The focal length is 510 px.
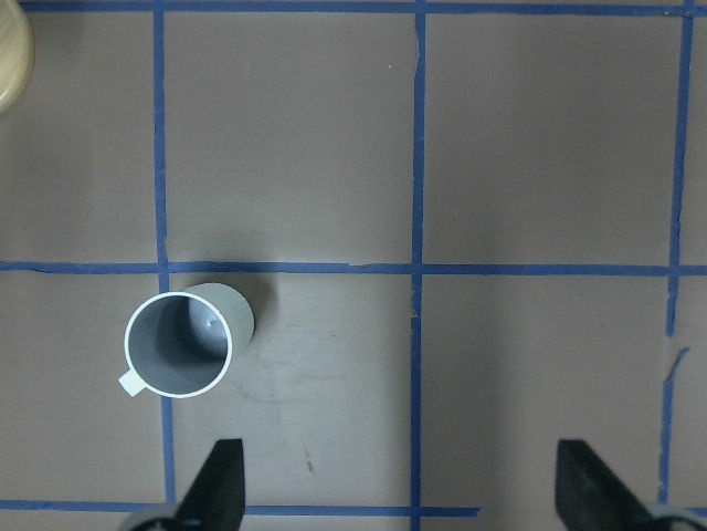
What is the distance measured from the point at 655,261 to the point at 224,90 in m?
0.433

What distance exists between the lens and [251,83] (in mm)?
473

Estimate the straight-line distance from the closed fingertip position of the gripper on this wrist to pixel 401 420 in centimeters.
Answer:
34.9

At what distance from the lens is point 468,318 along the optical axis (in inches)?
19.19

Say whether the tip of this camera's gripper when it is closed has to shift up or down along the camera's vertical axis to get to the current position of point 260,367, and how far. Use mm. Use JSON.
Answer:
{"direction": "down", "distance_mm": 39}

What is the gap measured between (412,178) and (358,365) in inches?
7.27

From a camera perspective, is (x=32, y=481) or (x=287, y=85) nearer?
(x=287, y=85)

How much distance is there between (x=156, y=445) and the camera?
50.2 cm

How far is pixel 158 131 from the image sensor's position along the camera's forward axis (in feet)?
1.565

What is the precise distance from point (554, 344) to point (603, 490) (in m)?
0.394

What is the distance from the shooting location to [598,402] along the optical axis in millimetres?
492

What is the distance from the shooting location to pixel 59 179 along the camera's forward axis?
1.581ft

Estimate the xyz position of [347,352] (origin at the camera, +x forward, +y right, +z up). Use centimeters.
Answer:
(49.2, -0.9, -8.1)

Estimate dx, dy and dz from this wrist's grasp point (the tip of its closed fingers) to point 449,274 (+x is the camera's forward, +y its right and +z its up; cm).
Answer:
(32.4, 7.5, 5.1)

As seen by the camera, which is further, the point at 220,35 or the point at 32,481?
the point at 32,481

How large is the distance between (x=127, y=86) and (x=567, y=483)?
1.595ft

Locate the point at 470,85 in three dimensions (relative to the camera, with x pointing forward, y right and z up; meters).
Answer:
(0.471, 0.104, 0.167)

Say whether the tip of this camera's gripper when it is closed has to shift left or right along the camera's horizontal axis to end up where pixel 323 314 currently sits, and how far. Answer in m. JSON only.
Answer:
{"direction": "left", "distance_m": 0.044}

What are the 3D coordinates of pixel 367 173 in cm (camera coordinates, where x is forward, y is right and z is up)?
(47.8, 1.0, 8.8)

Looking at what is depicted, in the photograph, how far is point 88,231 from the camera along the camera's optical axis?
48.6 centimetres

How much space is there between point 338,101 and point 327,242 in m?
0.131

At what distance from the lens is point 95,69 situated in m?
0.473

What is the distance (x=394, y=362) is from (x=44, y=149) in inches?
15.20

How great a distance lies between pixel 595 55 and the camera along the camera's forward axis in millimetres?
467
